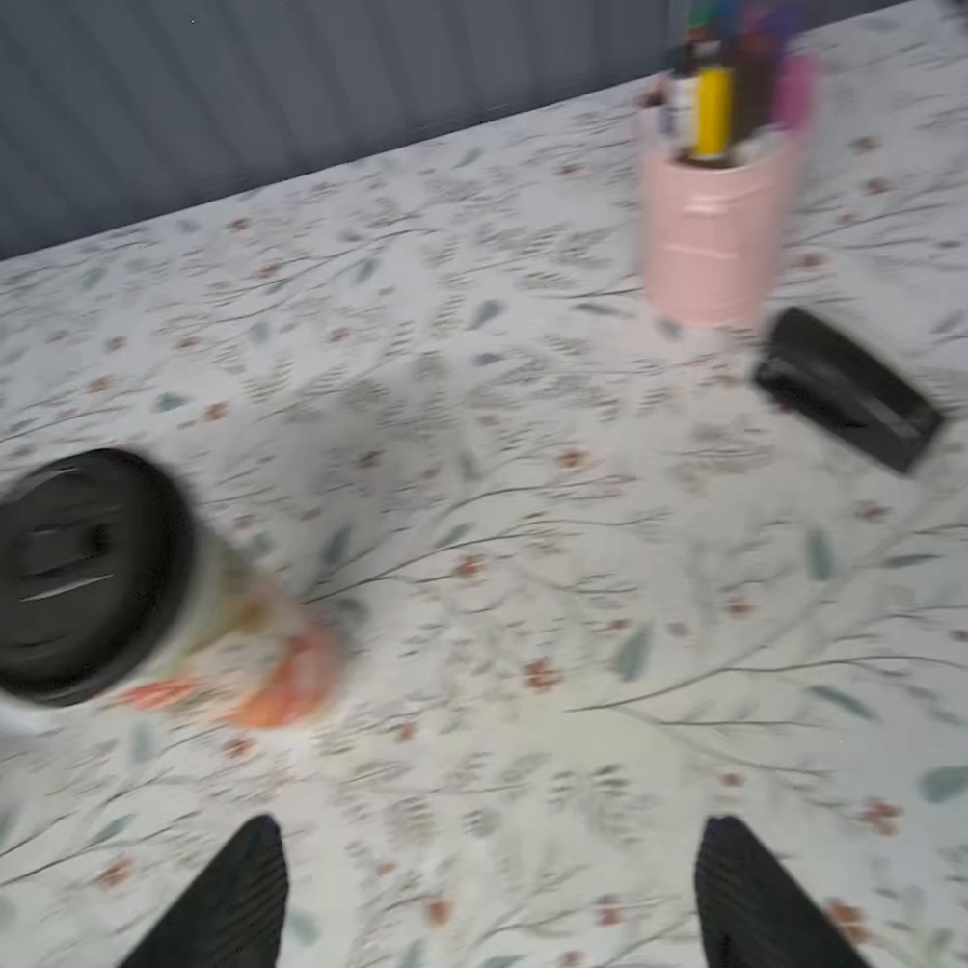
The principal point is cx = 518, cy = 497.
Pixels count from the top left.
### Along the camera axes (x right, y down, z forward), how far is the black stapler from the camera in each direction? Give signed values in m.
(0.174, -0.057, 0.351)

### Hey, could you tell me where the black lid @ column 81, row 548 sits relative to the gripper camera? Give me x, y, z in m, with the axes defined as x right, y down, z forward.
(-0.140, 0.019, 0.218)

